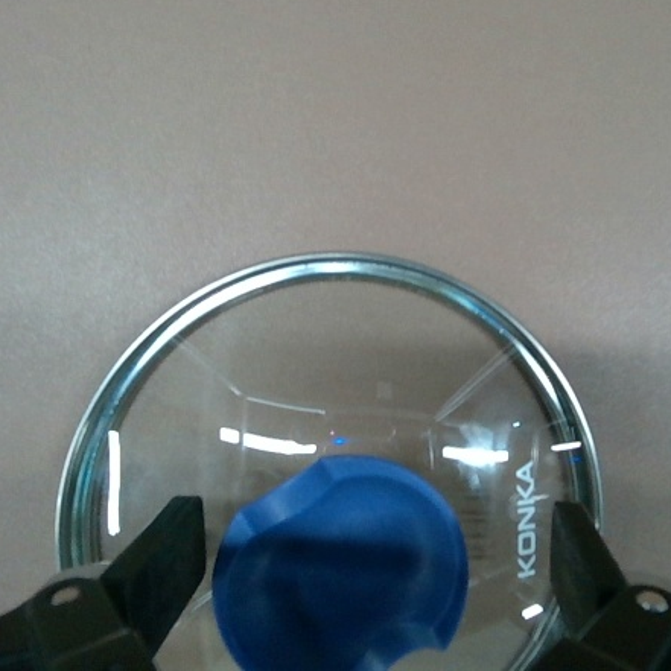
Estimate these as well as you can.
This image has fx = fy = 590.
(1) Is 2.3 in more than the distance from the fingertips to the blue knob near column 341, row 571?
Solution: yes
